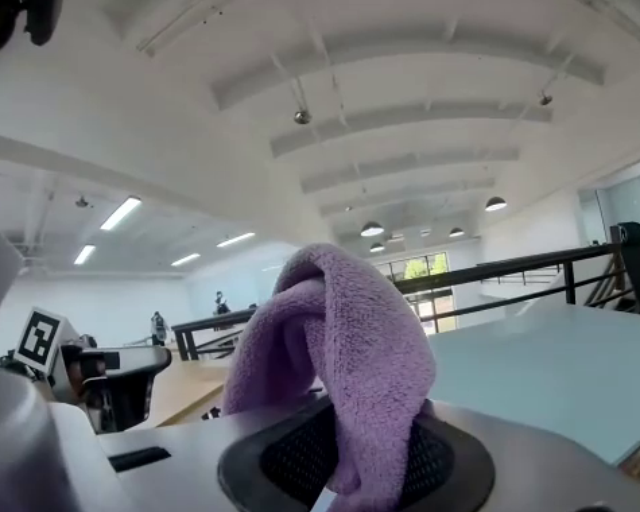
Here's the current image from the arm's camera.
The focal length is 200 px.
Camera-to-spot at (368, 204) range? I'd say 5.74 meters.
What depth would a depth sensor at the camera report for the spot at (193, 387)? 0.72 meters.
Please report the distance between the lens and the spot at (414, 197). It's about 5.42 meters away.
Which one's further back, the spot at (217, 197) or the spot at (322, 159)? The spot at (322, 159) is more distant.
